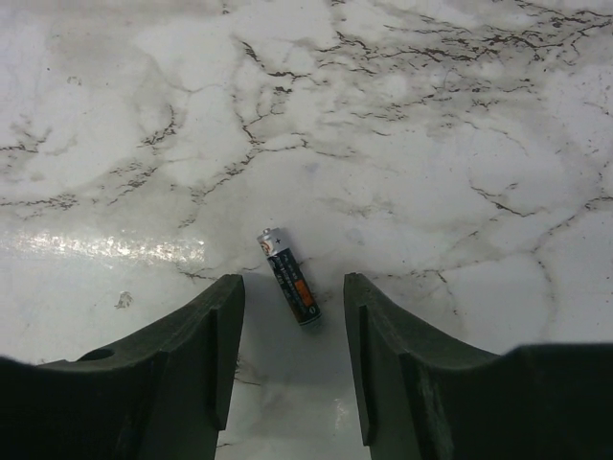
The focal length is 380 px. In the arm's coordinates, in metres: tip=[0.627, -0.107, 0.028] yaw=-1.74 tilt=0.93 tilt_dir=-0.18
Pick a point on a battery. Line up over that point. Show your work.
Battery: at (275, 246)
Spot straight below the gripper: (293, 281)
Gap right in the image ≈ -0.006 m
Gap up in the image ≈ 0.014 m
Image right, in the arm's axes = (cos(yaw), sin(yaw)) = (cos(-1.74), sin(-1.74)) = (-0.168, -0.986)
Image up, in the arm's axes = (-sin(yaw), cos(yaw)) = (0.986, -0.168)
Move = gap right × image right + gap up × image up = -0.006 × (-0.168, -0.986) + 0.014 × (0.986, -0.168) = (0.015, 0.004) m
New position = tip + move = (0.627, -0.107) + (0.015, 0.004) = (0.642, -0.103) m
Length of the move = √(0.015² + 0.004²) = 0.016 m
Lined up already (within 0.02 m)? 0.016 < 0.02, so yes
